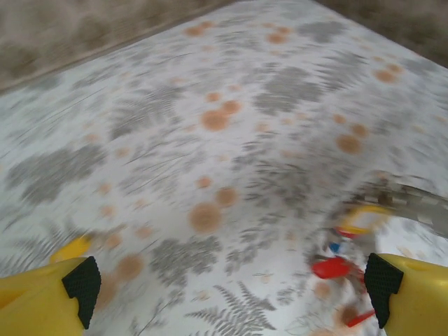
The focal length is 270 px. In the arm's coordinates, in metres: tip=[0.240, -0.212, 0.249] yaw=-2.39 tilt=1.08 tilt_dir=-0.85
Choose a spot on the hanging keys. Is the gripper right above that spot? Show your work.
Hanging keys: at (333, 268)
Where the gripper would land: (217, 333)
Gap right in the image ~ 0.137 m
Gap up in the image ~ 0.066 m
Image right, in the arm's axes = (cos(yaw), sin(yaw)) = (cos(-2.39), sin(-2.39)) = (-0.731, -0.683)
Image up, in the arm's axes = (-sin(yaw), cos(yaw)) = (0.683, -0.731)
Move = gap right * image right + gap up * image up = 0.137 * (-0.731, -0.683) + 0.066 * (0.683, -0.731) = (-0.055, -0.142) m
Target = tip + move = (0.240, -0.212) + (-0.055, -0.142) = (0.185, -0.354) m
Length of the move = sqrt((-0.055)**2 + (-0.142)**2) = 0.152 m
Lined up (within 0.02 m)? 0.152 >= 0.02, so no
